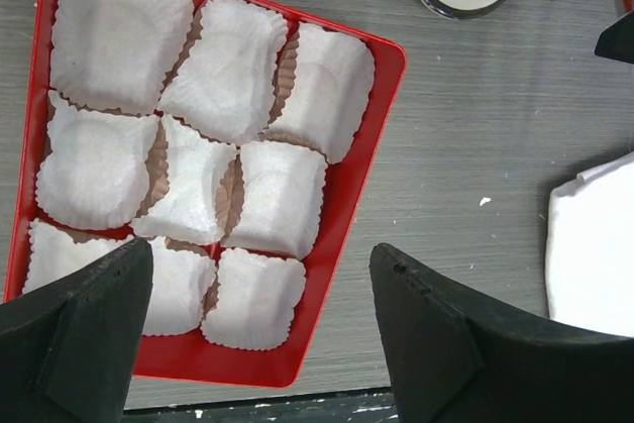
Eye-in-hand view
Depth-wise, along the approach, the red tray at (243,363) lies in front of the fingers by 3 cm.
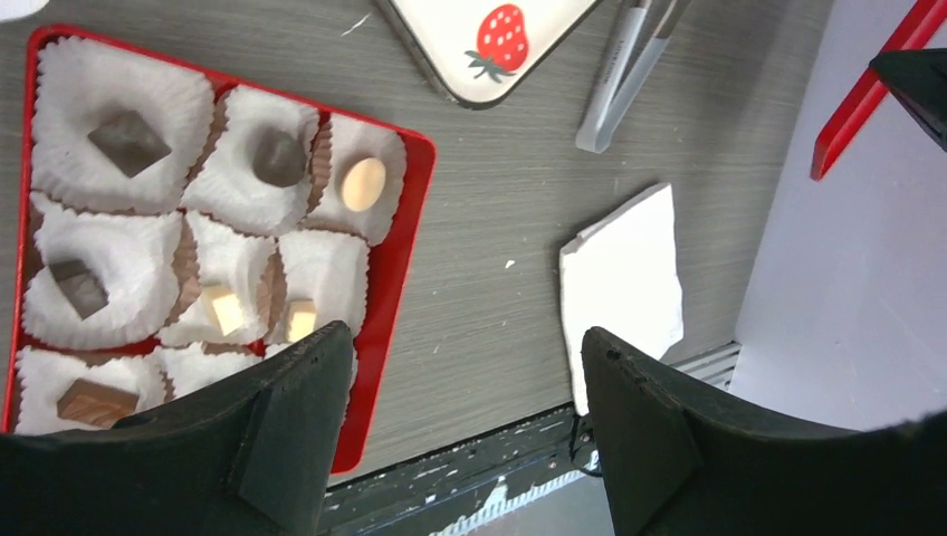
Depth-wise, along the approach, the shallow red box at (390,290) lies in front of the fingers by 13 cm.
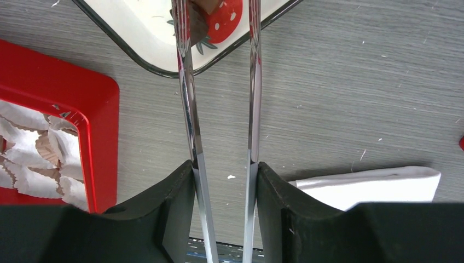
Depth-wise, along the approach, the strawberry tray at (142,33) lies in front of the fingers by 10 cm.
